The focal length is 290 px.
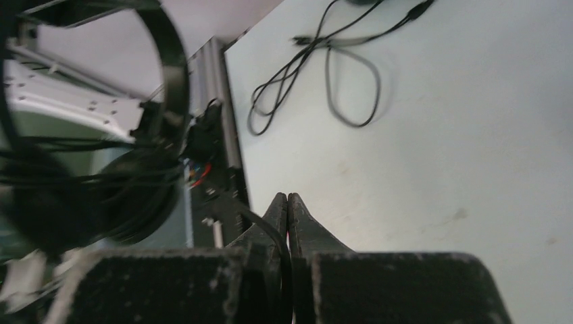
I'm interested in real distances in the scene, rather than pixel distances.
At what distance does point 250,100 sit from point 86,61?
448 mm

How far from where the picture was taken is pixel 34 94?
40.1cm

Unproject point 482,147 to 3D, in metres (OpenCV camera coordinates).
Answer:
(0.202, -0.016, 0.301)

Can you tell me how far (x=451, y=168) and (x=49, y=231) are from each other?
343 millimetres

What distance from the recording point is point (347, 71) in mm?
433

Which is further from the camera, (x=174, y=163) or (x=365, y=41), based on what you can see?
(x=365, y=41)

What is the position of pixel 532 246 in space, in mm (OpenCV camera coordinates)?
(216, 75, 256)

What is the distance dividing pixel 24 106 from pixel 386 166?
1.634ft

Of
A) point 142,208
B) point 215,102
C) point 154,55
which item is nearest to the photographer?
point 142,208

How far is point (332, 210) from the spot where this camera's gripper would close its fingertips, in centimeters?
24.5

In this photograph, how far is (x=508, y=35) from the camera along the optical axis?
317mm

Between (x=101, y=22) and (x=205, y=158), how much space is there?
396mm

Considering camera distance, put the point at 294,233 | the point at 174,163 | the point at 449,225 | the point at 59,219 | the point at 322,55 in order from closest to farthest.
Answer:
1. the point at 294,233
2. the point at 59,219
3. the point at 174,163
4. the point at 449,225
5. the point at 322,55

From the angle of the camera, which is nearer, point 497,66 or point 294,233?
point 294,233

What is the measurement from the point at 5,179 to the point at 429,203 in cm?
34.1

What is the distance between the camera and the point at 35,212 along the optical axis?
14.3 cm

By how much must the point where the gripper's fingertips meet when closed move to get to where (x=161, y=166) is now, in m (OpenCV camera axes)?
(-0.094, -0.015, 0.065)

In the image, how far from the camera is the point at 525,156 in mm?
277

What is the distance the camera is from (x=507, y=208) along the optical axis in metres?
0.274

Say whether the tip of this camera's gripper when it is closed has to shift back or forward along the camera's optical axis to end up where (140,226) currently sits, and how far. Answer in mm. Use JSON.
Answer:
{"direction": "forward", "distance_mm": 53}

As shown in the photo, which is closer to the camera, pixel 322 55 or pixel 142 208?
pixel 142 208

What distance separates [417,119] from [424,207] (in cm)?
10.7

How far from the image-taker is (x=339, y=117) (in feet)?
1.369

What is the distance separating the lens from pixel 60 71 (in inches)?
25.86

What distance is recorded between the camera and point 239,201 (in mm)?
490

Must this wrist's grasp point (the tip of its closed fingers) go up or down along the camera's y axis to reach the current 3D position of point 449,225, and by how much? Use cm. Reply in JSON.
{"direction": "down", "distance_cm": 4.8}

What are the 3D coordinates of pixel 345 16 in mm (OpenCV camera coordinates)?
(91, -236, 467)
